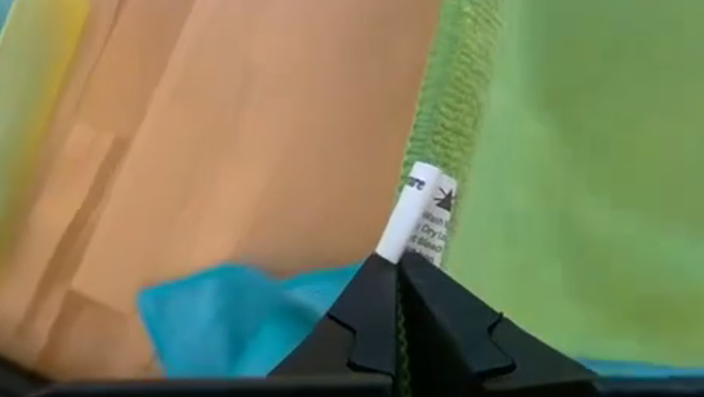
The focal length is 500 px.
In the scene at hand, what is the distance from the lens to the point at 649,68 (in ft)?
1.032

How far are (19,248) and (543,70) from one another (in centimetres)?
36.9

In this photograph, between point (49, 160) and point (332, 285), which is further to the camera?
point (49, 160)

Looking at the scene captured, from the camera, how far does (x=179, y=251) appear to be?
1.076ft

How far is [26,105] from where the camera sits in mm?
315

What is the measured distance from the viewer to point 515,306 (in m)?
0.297

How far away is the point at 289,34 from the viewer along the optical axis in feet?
1.093

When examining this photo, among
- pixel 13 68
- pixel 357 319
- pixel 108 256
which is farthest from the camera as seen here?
pixel 108 256

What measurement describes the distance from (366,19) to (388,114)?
66mm

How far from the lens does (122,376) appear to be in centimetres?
32.4

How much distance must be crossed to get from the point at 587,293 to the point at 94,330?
0.316 metres

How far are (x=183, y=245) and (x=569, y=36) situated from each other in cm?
28.5

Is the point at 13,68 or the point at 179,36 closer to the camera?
the point at 13,68

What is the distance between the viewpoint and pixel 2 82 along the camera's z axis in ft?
0.948

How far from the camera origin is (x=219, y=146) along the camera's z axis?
1.086 feet

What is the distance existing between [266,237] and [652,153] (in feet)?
0.819

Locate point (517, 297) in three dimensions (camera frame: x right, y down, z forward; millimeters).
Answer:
(99, 59, 298)

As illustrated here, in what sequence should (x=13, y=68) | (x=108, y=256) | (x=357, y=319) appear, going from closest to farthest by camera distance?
1. (x=357, y=319)
2. (x=13, y=68)
3. (x=108, y=256)

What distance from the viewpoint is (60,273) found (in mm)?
331

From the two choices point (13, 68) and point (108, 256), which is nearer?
point (13, 68)

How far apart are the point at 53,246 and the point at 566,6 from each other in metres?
0.375

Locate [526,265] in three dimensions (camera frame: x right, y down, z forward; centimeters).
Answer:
(10.5, 4.0, 30.2)

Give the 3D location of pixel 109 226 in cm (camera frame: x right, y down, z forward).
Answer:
(-16.3, 1.9, 33.1)
